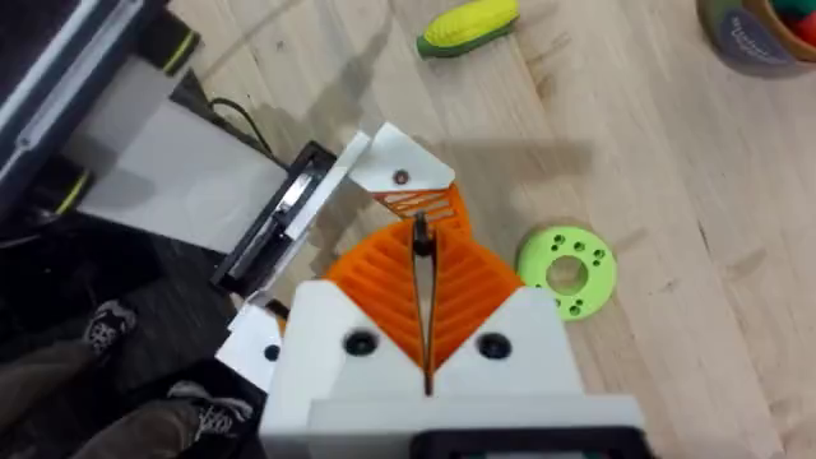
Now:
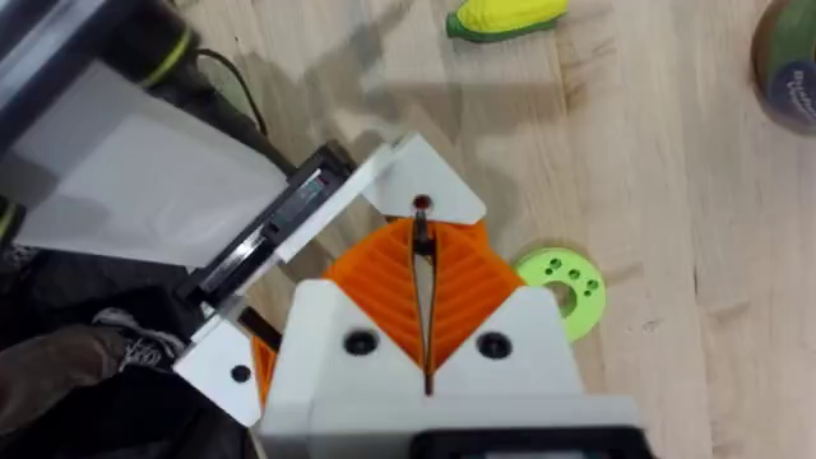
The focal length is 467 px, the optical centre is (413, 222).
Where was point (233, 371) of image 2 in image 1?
[266, 351]
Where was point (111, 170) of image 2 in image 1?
[143, 161]
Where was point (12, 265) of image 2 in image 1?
[93, 353]
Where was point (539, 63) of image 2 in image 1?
[507, 64]
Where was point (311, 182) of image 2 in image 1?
[306, 173]
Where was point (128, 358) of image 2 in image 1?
[202, 427]
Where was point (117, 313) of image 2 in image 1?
[189, 385]
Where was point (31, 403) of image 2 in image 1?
out of view
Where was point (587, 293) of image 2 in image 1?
[596, 263]
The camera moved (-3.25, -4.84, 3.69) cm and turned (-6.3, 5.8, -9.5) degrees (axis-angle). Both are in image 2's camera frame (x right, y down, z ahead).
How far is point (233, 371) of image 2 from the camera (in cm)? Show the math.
In image 1: (266, 351)
Lens distortion: small
Corrected for the turn = (266, 351) rotated by (6.3, -5.8, 9.5) degrees = (200, 271)
Parallax in y = 271 - 371 = -100 px
Pixels from centre = 271 - 222 = 49 px
Depth = (focal length * move down - pixels from centre * move ahead) / parallax = (467 * (-4.84) - 49 * 3.69) / (-100) = (-2260.28 - 180.81) / (-100) = -2441.09 / (-100) = 24.4 cm
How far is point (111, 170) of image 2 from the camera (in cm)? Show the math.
In image 1: (143, 161)
Lens distortion: small
Corrected for the turn = (143, 161) rotated by (6.3, -5.8, 9.5) degrees = (87, 49)
Parallax in y = 49 - 170 = -121 px
Pixels from centre = 49 - 222 = -173 px
Depth = (focal length * move down - pixels from centre * move ahead) / parallax = (467 * (-4.84) - (-173) * 3.69) / (-121) = (-2260.28 - (-638.37)) / (-121) = -1621.91 / (-121) = 13.4 cm
